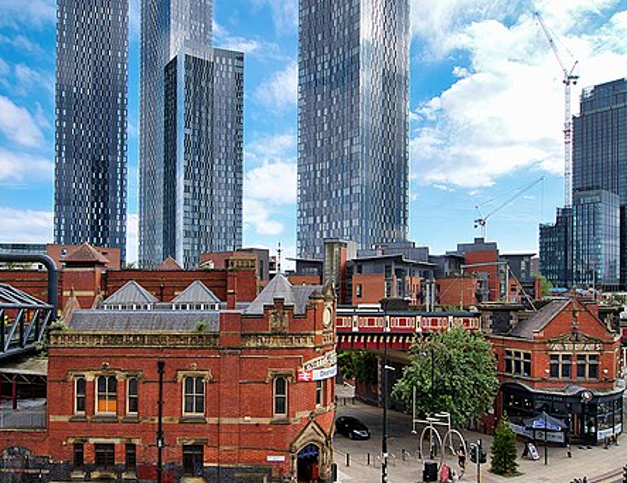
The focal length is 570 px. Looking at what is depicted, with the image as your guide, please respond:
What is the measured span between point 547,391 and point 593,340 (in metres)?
5.28

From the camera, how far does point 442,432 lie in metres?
43.6

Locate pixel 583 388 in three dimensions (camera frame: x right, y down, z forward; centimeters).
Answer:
(1976, 1088, 4359)

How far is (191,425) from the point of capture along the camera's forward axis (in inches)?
1140

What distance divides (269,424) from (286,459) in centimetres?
197

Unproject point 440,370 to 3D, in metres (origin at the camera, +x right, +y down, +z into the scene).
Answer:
(8.72, 8.94, 40.23)

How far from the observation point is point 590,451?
138ft

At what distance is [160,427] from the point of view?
94.8ft

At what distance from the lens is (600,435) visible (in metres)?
43.7

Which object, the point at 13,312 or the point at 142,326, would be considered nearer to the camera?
the point at 142,326

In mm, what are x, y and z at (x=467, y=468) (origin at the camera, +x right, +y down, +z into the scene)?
(9741, 14438, 36989)

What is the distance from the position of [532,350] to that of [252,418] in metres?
25.1

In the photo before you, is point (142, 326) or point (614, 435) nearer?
point (142, 326)

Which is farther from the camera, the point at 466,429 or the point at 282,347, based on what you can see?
the point at 466,429

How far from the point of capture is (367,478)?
34269mm

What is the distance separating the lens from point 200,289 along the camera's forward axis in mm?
44208

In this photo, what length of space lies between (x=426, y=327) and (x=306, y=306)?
18.6 metres

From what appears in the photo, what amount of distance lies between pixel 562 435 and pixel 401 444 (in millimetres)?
11639

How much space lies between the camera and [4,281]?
4622 cm

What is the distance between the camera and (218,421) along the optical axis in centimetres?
2893

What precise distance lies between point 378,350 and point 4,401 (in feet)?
95.6
